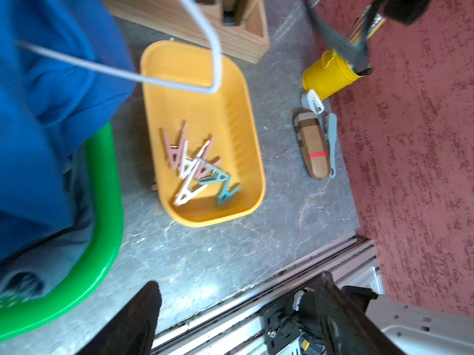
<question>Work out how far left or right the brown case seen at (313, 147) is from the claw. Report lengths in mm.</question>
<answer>173 to the right</answer>
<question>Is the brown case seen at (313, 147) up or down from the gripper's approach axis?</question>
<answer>down</answer>
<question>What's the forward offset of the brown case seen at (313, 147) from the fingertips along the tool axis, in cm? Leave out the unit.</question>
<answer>37.6</answer>
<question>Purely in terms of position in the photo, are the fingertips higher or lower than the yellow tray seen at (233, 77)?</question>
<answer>lower</answer>
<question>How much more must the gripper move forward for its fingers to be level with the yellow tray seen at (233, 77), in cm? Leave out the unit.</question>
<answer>31.9</answer>
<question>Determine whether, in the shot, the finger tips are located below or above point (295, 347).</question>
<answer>above</answer>
